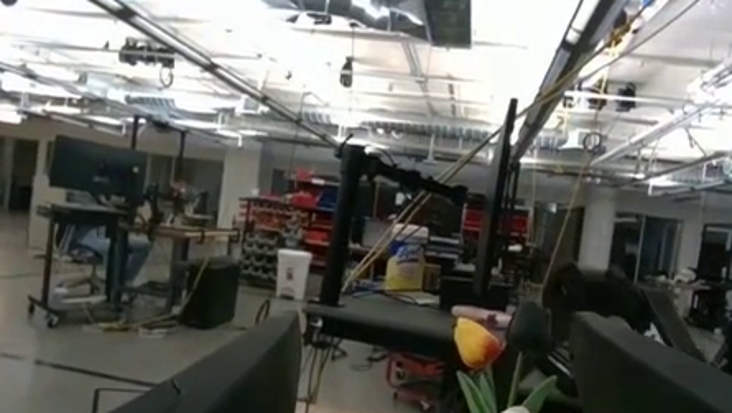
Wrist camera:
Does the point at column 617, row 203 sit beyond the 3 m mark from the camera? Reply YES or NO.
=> YES.
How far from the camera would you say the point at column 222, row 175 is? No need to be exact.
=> Approx. 5.1 m.
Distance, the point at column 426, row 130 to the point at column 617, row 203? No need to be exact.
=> Approx. 1.8 m.
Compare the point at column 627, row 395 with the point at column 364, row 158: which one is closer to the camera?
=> The point at column 627, row 395.
